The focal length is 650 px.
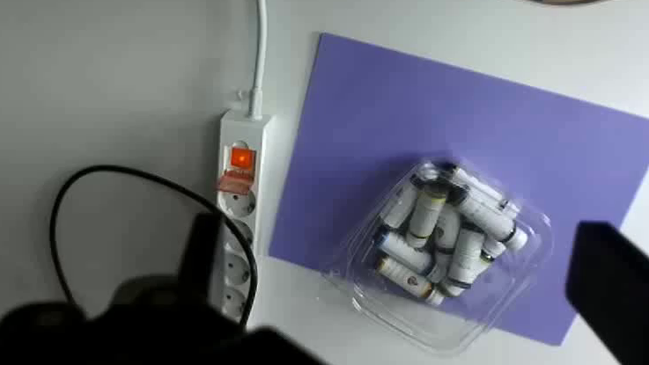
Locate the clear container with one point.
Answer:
(452, 323)

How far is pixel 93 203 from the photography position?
0.732 m

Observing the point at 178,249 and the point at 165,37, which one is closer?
the point at 165,37

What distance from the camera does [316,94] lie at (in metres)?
0.640

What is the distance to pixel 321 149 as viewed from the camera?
0.663 metres

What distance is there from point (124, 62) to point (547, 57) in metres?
0.413

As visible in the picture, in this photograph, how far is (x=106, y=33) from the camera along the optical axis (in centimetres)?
64.8

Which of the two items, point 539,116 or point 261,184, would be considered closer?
point 539,116

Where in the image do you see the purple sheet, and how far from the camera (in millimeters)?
[461, 106], 623 millimeters

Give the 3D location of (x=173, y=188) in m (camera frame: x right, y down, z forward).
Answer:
(-0.164, 0.007, 0.694)

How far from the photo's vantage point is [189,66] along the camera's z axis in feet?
2.127

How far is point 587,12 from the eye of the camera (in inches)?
22.69

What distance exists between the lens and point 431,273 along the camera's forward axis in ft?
2.211

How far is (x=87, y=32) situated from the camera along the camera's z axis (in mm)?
650

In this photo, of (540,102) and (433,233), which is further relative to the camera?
(433,233)

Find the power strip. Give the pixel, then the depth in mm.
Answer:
(238, 206), 676 mm

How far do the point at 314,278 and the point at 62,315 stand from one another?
0.627 metres

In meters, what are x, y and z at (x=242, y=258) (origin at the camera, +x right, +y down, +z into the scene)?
(-0.089, 0.082, 0.698)

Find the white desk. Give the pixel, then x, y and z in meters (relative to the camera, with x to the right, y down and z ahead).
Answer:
(65, 50), at (-0.274, -0.140, 0.663)

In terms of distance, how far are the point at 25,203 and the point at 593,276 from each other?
2.380 feet

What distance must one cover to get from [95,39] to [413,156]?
348 millimetres
